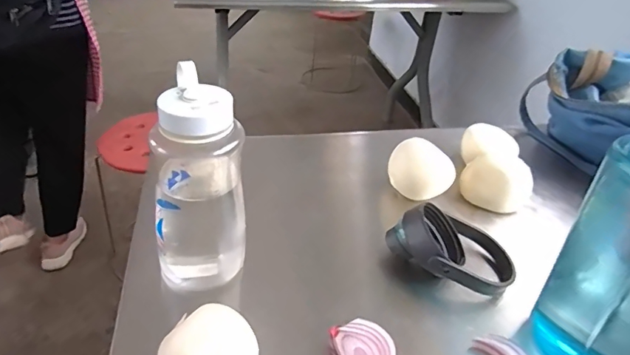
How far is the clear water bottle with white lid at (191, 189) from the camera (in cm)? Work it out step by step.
Edge pixels: (192, 61), (192, 291)
Actual size ≈ 23.6 cm
Apparent size = 291 − 61 = 230 px
Focal length ≈ 450 px
Distance = focal length × actual size / apparent size = 450 × 23.6 / 230 = 46.2 cm
